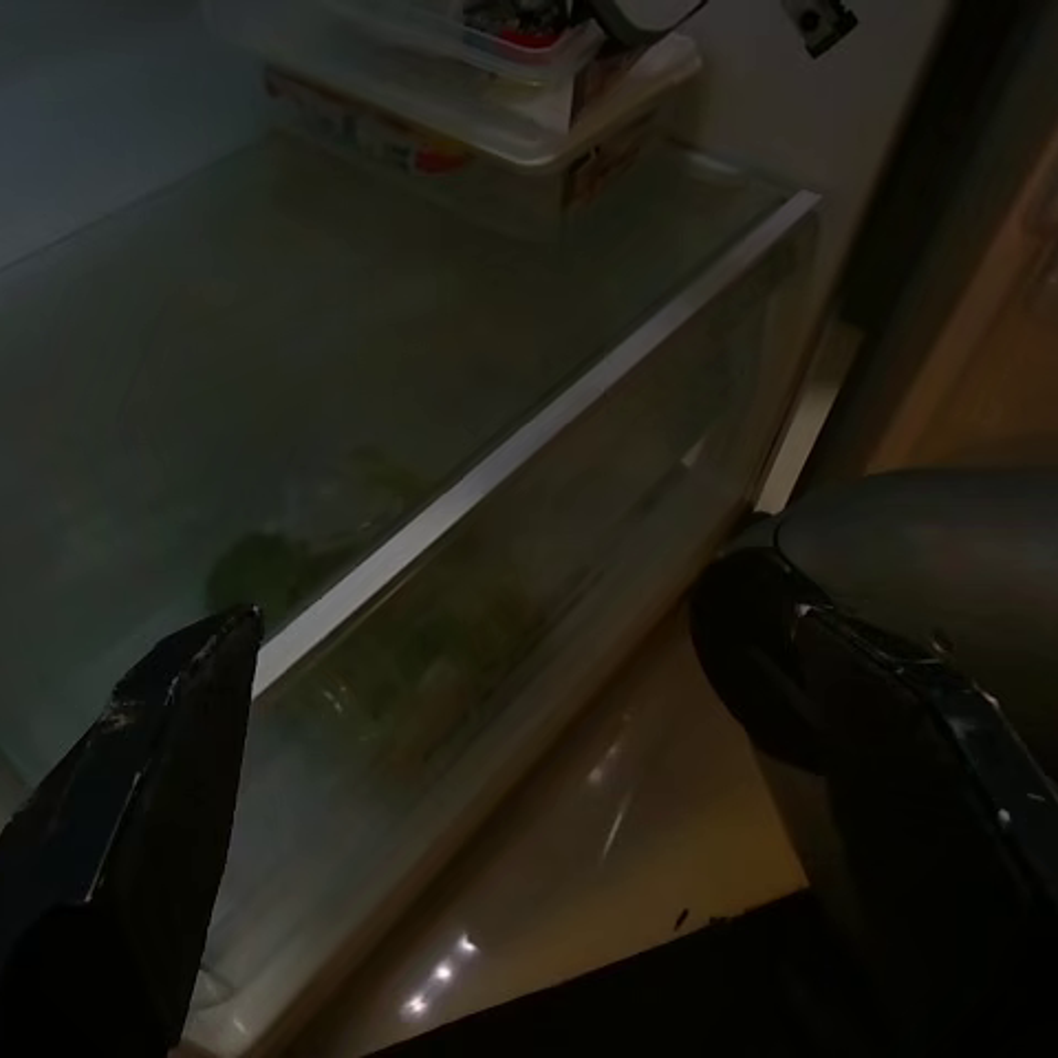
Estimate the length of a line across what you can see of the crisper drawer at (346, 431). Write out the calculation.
True span ≈ 41.7 cm
Opposite edges: (149, 199), (579, 705)
Apparent span = √((579 − 149)² + (705 − 199)²) = 664 px
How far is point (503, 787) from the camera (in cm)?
60.2
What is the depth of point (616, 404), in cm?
44.1
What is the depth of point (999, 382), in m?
0.478
